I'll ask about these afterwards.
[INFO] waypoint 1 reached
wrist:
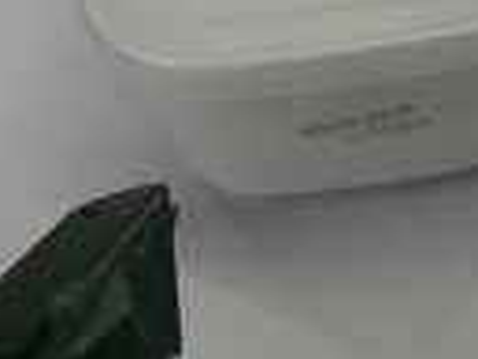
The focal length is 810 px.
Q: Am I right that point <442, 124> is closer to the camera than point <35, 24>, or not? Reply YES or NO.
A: YES.
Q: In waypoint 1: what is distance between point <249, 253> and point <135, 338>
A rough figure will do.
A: About 12 centimeters apart.
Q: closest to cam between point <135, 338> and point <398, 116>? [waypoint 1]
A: It looks like point <135, 338> is nearer.
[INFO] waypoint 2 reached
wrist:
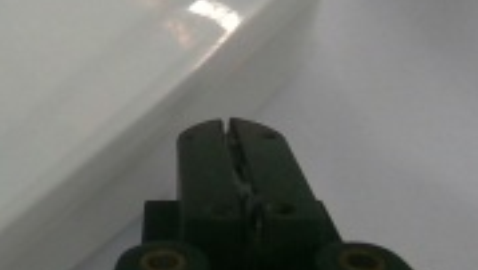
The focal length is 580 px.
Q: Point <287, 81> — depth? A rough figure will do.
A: Roughly 16 centimeters from the viewpoint.
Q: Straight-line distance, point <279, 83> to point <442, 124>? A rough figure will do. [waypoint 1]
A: Looks like 4 centimeters.
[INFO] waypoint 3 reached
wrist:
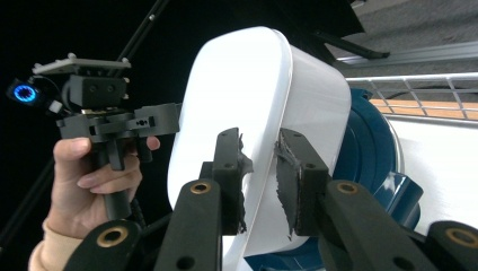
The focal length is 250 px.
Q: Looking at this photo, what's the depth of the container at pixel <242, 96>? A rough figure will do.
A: I'd say 12 centimeters.
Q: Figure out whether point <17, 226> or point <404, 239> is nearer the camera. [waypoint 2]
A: The closer one is point <17, 226>.
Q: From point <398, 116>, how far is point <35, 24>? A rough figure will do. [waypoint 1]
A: approx 14 centimeters
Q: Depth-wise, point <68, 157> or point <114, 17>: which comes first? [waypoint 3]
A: Looks like point <68, 157>.
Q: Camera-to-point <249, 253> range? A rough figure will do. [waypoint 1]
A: Roughly 20 centimeters.
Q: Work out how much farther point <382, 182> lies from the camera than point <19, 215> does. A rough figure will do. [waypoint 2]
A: by 6 centimeters
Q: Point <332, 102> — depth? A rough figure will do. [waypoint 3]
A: It's 14 centimeters away.
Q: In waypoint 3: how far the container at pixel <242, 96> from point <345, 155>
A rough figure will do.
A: The distance is about 9 centimeters.
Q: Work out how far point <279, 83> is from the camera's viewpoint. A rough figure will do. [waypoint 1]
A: Maybe 16 centimeters.
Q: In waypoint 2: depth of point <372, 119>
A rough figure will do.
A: Roughly 16 centimeters.
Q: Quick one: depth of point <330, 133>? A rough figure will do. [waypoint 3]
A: Depth: 14 centimeters.
